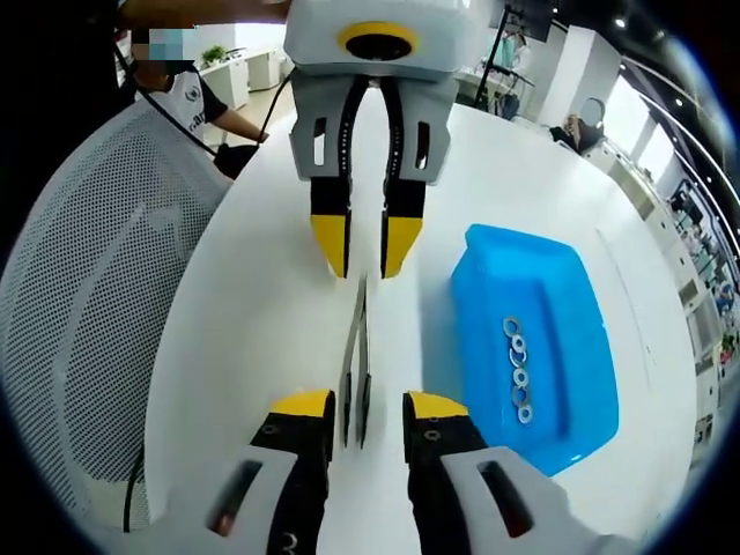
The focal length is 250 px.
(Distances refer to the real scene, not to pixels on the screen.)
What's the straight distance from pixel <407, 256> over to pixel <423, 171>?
The distance is about 9.0 centimetres.
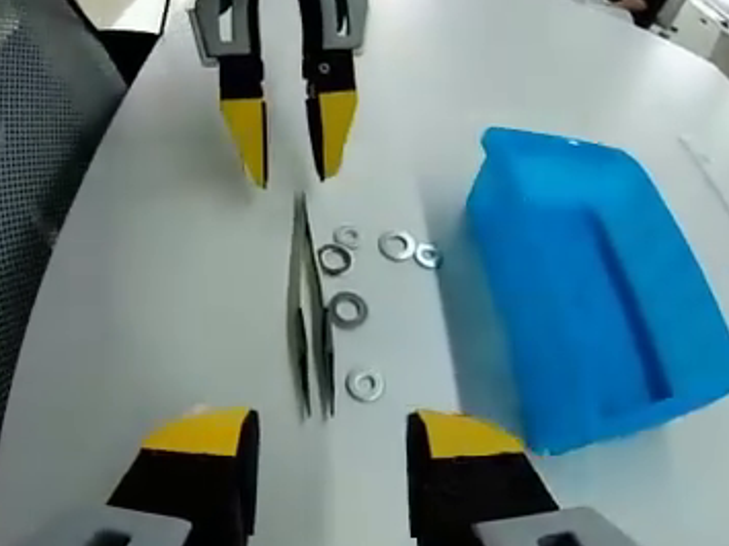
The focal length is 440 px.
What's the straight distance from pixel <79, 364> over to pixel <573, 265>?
The distance is about 26.9 centimetres.
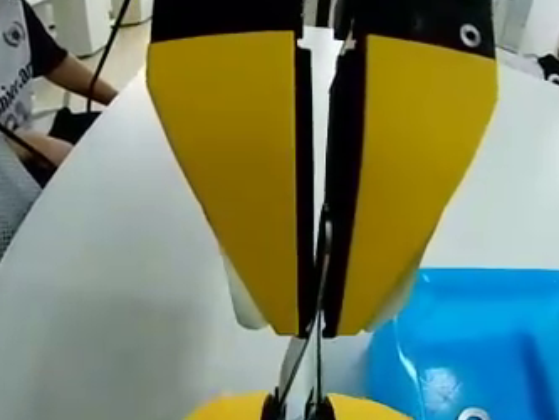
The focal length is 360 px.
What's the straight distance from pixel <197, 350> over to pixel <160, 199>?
The distance is about 11.5 centimetres.
